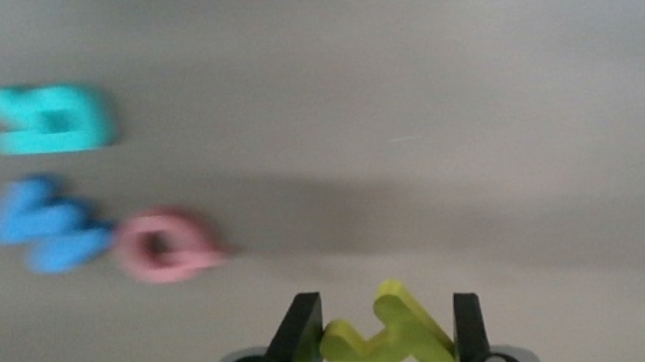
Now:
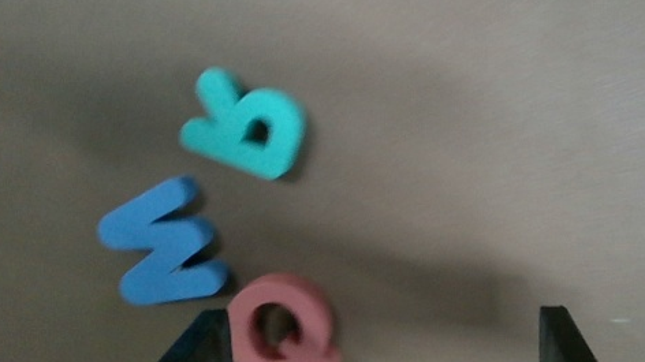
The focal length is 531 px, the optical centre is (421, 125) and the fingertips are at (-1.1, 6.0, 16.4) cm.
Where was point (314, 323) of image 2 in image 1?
[187, 233]
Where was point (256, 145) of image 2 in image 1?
[61, 131]
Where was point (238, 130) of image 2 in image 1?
[37, 126]
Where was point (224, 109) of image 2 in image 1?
[14, 117]
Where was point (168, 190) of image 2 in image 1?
[13, 190]
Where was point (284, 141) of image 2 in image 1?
[82, 119]
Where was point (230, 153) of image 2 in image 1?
[44, 143]
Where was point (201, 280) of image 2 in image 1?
[86, 239]
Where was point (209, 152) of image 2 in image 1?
[25, 149]
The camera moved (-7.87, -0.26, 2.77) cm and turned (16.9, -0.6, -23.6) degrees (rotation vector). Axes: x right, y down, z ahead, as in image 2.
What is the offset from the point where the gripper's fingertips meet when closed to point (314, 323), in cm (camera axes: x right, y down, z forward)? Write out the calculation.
In image 1: (187, 233)
Lens distortion: small
Corrected for the turn = (187, 233) rotated by (-16.9, 0.6, 23.6) degrees = (116, 290)
Parallax in x = 116 − 314 = -198 px
Pixels from centre = 116 − 421 = -305 px
Depth = (focal length × move right − pixels from centre × move ahead) / parallax = (531 × (-7.87) − (-305) × 2.77) / (-198) = (-4178.97 − (-844.85)) / (-198) = -3334.12 / (-198) = 16.8 cm
Right of the camera = (x − centre x) × depth / focal length = (314 − 421) × 16.8 / 531 = -3.4 cm
Down from the camera = (y − centre y) × depth / focal length = (323 − 125) × 16.8 / 531 = 6.3 cm
From the fingertips = (right, down, depth) − fingertips = (-3.4, 6.3, 16.8) − (-1.1, 6.0, 16.4) = (-2.3, 0.3, 0.4) cm
Between the fingers? maybe
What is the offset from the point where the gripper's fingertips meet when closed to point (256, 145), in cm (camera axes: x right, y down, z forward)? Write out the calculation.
In image 1: (61, 131)
Lens distortion: small
Corrected for the turn = (61, 131) rotated by (-16.9, 0.6, 23.6) degrees = (63, 140)
Parallax in x = 63 − 256 = -193 px
Pixels from centre = 63 − 421 = -358 px
Depth = (focal length × move right − pixels from centre × move ahead) / parallax = (531 × (-7.87) − (-358) × 2.77) / (-193) = (-4178.97 − (-991.66)) / (-193) = -3187.31 / (-193) = 16.5 cm
Right of the camera = (x − centre x) × depth / focal length = (256 − 421) × 16.5 / 531 = -5.1 cm
Down from the camera = (y − centre y) × depth / focal length = (145 − 125) × 16.5 / 531 = 0.6 cm
From the fingertips = (right, down, depth) − fingertips = (-5.1, 0.6, 16.5) − (-1.1, 6.0, 16.4) = (-4.0, -5.4, 0.1) cm
Between the fingers? no
